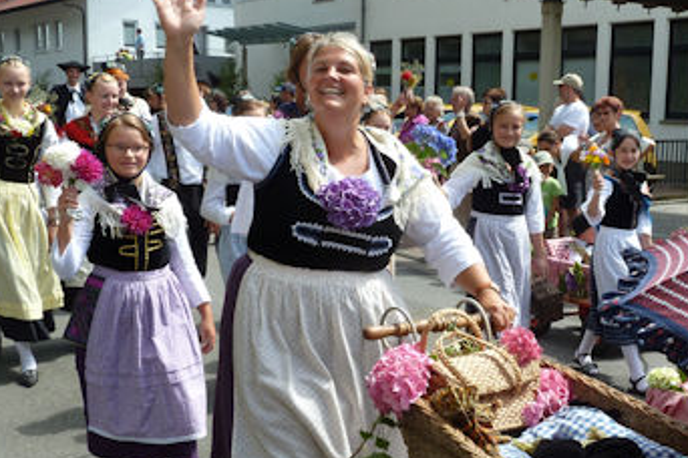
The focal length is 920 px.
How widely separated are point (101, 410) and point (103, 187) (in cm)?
107

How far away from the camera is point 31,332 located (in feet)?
22.5

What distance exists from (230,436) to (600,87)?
20406 millimetres

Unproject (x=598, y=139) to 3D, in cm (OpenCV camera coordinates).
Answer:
(255, -90, 916)

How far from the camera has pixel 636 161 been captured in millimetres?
6813

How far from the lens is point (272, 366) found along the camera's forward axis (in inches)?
119

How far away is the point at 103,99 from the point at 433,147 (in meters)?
3.59

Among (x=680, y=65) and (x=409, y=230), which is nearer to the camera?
(x=409, y=230)

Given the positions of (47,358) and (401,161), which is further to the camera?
(47,358)

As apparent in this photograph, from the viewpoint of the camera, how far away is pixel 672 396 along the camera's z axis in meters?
3.83

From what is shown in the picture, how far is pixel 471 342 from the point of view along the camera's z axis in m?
2.74

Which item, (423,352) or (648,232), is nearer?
(423,352)

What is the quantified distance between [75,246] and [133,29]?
44.6 metres

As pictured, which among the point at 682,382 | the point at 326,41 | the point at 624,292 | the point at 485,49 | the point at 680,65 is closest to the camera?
the point at 624,292

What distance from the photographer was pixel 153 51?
4763cm

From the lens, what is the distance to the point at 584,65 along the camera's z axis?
74.2 ft

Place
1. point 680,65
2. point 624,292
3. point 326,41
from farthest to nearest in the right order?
point 680,65 > point 326,41 > point 624,292

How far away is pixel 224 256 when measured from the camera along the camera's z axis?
7.02 meters

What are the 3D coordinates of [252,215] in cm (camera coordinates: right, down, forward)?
(-31, -4, 317)

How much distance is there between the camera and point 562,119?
38.7ft

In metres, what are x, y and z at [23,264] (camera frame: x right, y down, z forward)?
(-2.36, 0.26, 7.02)

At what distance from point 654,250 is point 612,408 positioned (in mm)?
814

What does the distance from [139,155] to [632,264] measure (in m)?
2.92
